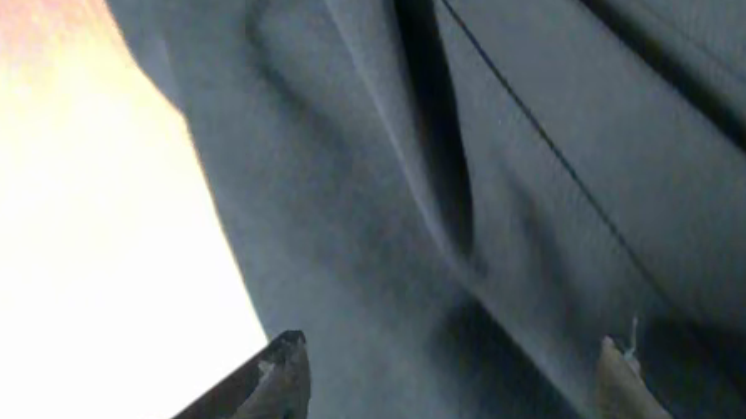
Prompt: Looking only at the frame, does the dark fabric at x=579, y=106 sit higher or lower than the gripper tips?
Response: Higher.

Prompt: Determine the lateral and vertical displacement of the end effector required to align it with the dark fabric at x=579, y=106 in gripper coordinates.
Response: 2.9 cm to the right, then 3.4 cm up.

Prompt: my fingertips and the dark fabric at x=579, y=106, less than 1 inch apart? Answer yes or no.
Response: No.

